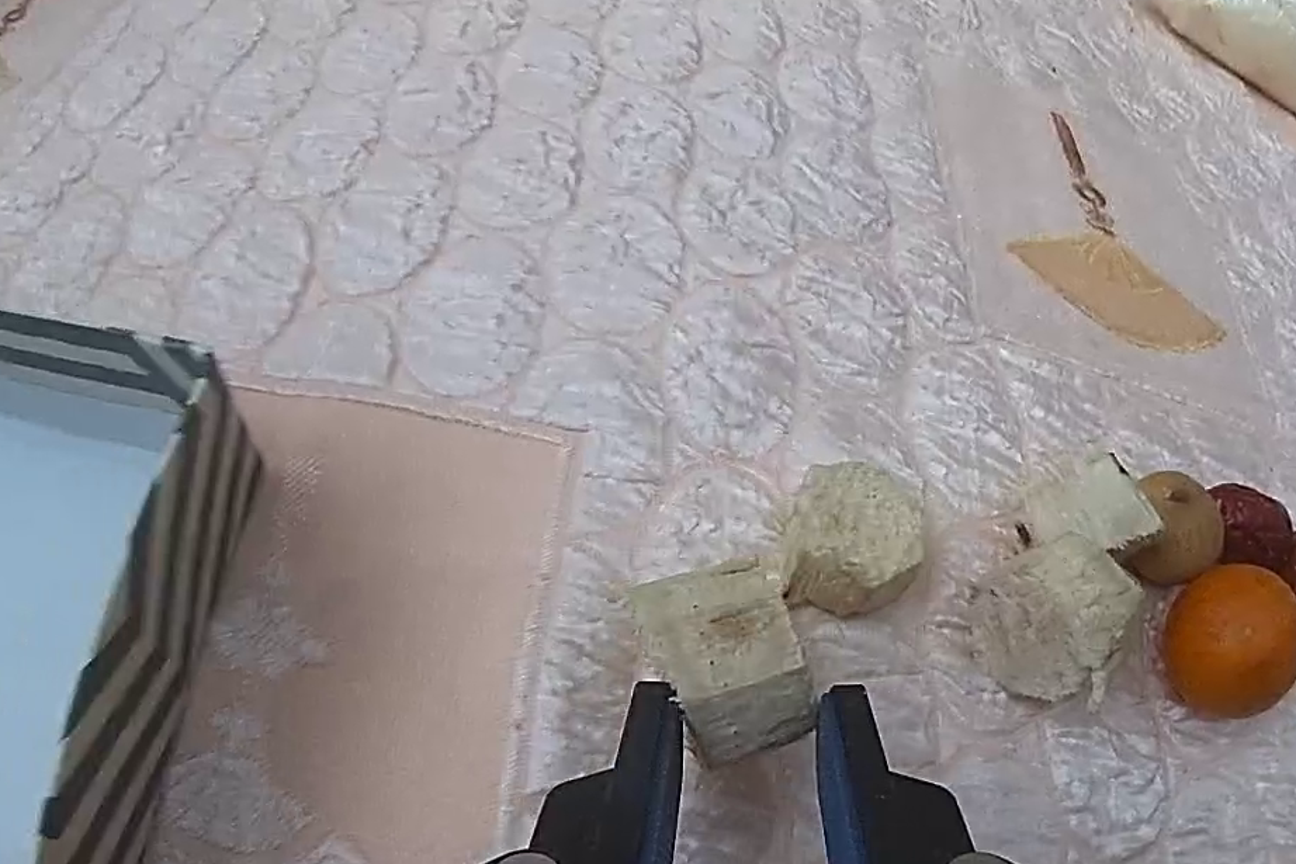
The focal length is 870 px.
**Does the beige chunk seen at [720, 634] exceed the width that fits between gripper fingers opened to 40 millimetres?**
No

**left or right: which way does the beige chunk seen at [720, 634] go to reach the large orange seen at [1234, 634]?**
Right

